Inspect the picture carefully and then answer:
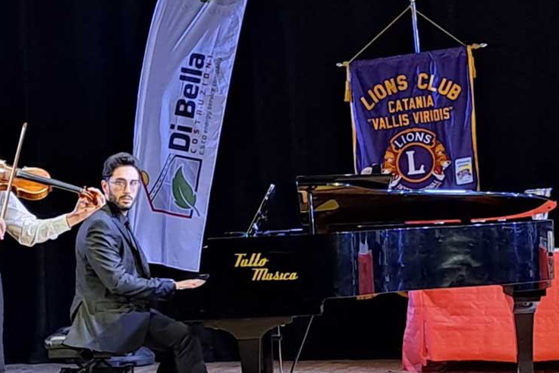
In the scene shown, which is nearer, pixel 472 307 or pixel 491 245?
pixel 491 245

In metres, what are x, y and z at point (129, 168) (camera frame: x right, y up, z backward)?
(-0.63, 0.08, -5.39)

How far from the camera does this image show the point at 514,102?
7.89 m

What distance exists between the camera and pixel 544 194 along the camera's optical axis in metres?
7.38

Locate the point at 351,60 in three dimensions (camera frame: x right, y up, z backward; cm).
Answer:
(46, 81, -822)

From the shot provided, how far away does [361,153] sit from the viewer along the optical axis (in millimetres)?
8114

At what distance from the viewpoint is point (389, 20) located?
26.9 feet

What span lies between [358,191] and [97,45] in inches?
164

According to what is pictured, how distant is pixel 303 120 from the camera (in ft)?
27.5

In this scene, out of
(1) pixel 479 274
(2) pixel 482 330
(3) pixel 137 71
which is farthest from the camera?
(3) pixel 137 71

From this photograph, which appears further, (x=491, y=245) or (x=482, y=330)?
(x=482, y=330)

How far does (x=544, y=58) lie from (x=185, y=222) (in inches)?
97.6

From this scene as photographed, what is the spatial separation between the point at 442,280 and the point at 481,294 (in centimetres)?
222

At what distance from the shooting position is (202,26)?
8186 millimetres

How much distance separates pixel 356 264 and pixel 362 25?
12.0ft

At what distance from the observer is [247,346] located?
16.0 feet

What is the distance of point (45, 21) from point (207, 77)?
1424 millimetres

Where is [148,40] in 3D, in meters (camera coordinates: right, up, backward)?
(-0.84, 0.93, -8.20)

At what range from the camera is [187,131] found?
8.18 metres

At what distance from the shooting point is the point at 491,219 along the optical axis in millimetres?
5476

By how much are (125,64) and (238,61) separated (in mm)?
811

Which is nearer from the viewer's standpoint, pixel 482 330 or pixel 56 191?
pixel 482 330

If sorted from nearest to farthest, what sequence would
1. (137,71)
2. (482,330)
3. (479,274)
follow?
(479,274) < (482,330) < (137,71)
